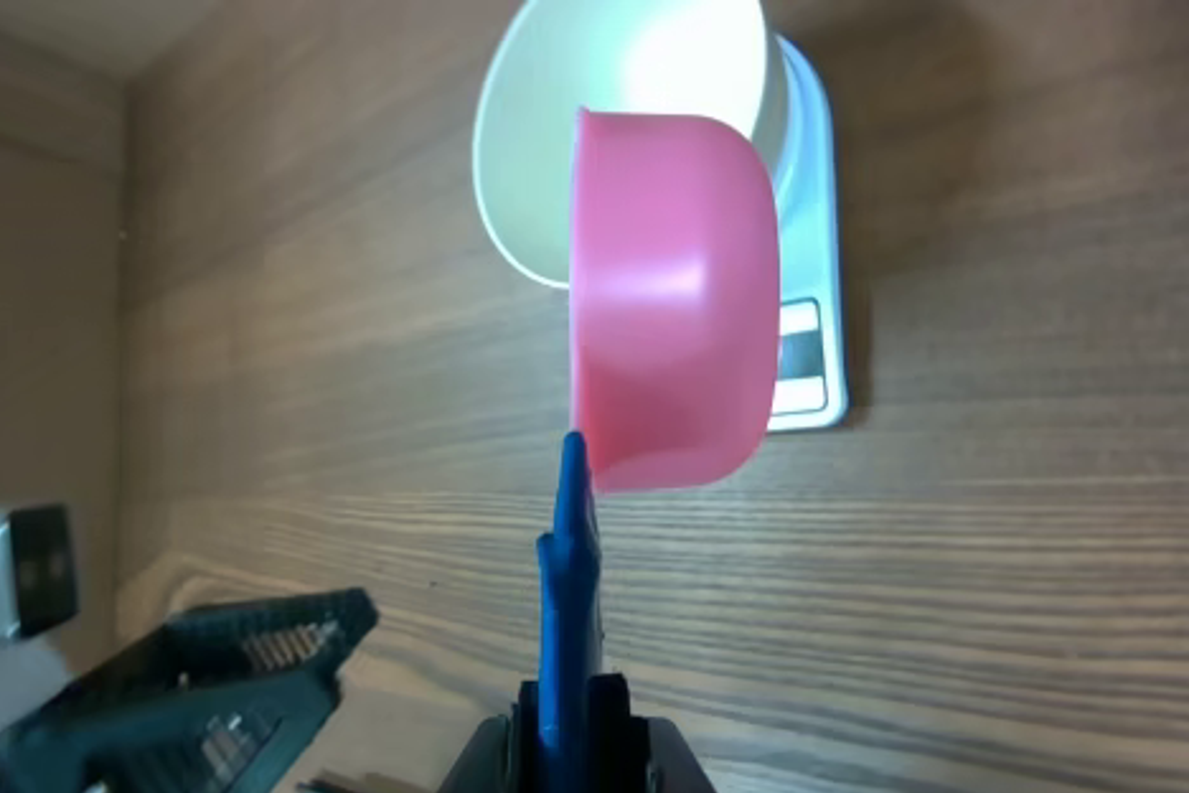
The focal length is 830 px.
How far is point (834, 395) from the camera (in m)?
0.395
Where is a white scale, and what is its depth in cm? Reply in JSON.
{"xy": [811, 392], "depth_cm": 40.1}
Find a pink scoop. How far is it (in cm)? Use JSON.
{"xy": [677, 257], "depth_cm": 12.3}
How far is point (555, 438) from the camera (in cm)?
52.8
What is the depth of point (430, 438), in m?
0.603
